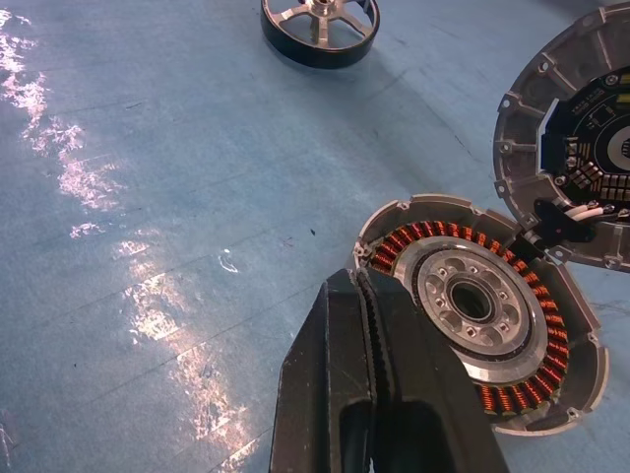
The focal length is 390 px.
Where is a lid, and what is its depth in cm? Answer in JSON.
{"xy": [563, 123], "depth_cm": 14.6}
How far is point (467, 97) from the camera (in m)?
0.293
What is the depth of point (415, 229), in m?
0.162
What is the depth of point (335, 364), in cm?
6.5
